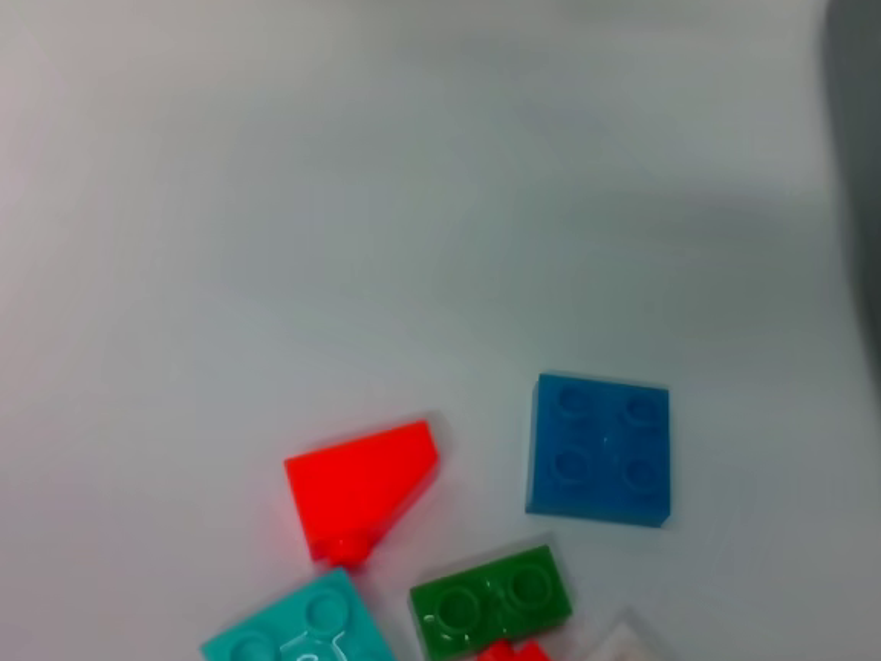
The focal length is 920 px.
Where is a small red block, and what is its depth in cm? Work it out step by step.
Location: (358, 485)
Edges: (299, 517), (429, 480)
Size in pixels = sqrt((429 - 299)**2 + (517 - 480)**2) = 135 px
Actual size ~ 2.7 cm
Depth = focal length * actual size / size in pixels = 920 * 2.7 / 135 = 18.4 cm
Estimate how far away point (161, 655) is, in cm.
18.3
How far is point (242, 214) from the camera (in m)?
0.229
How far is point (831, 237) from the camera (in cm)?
24.8
